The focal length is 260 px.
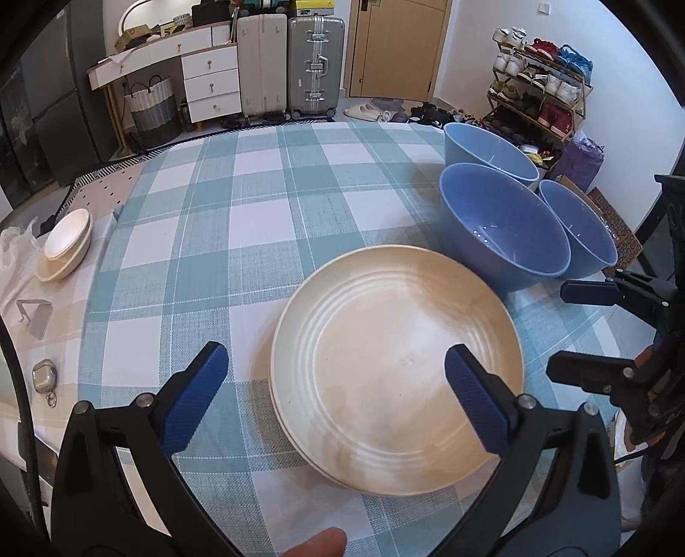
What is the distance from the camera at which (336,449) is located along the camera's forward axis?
0.15 metres

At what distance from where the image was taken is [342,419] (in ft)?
0.56

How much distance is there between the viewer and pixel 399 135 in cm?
48.7

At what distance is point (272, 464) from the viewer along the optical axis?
14.8cm

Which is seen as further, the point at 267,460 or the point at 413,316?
the point at 413,316

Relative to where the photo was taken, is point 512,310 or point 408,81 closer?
point 512,310

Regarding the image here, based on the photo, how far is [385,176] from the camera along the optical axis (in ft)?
1.25

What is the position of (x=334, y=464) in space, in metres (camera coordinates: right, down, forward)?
(-0.001, 0.128, 0.134)

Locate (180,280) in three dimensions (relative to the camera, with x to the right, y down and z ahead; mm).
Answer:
(-162, 14, 241)

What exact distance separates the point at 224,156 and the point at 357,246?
294mm

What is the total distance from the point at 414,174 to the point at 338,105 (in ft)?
5.98

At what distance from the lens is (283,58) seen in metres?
1.19

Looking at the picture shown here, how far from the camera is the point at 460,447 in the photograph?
148 millimetres

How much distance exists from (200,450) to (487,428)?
0.20 meters

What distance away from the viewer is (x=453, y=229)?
21.4 centimetres

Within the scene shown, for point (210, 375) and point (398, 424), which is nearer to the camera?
point (210, 375)

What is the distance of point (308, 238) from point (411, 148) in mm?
308

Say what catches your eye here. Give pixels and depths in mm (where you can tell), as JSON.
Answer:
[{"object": "checked tablecloth", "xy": [240, 206], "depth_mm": 317}, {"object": "cream plate", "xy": [396, 369], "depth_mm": 196}, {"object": "woven basket", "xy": [152, 107], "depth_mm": 1118}, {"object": "shoe rack", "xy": [540, 82]}]
